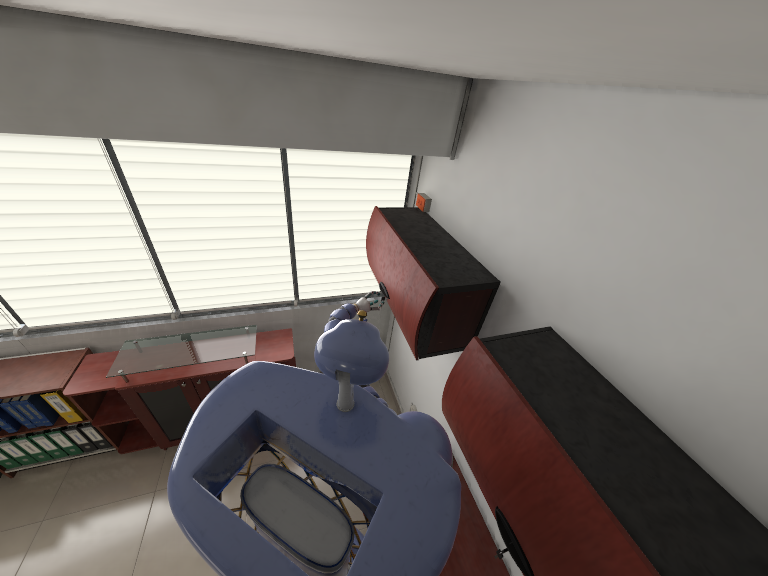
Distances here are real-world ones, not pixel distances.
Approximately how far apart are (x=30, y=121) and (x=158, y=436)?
2.041 m

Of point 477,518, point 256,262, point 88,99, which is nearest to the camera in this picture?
point 88,99

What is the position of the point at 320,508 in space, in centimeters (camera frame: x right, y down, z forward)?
(-14.8, 51.3, 65.9)

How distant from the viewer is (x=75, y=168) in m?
1.374

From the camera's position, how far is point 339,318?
138.5cm

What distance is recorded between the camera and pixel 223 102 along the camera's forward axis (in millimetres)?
1041

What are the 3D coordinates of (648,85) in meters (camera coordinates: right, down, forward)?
(0.576, -0.441, 0.618)

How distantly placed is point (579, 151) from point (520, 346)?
607 millimetres

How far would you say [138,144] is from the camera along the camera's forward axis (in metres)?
1.392

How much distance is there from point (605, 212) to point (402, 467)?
0.841 metres

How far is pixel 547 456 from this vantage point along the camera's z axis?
646mm

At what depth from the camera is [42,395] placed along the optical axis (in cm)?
168.3

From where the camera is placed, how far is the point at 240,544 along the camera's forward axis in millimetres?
479

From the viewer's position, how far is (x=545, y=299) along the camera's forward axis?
39.28 inches

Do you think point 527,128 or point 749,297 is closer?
point 749,297

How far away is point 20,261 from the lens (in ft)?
5.017

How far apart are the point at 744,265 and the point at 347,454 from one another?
0.880m

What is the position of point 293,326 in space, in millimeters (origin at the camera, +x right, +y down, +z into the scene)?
(-760, 323, 2381)

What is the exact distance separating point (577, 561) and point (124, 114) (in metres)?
1.776

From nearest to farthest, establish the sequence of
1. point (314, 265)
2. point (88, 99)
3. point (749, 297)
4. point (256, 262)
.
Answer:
point (749, 297) → point (88, 99) → point (256, 262) → point (314, 265)

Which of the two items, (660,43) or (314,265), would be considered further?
(314,265)

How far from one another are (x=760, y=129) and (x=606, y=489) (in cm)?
74.3

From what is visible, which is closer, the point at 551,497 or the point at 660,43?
the point at 660,43
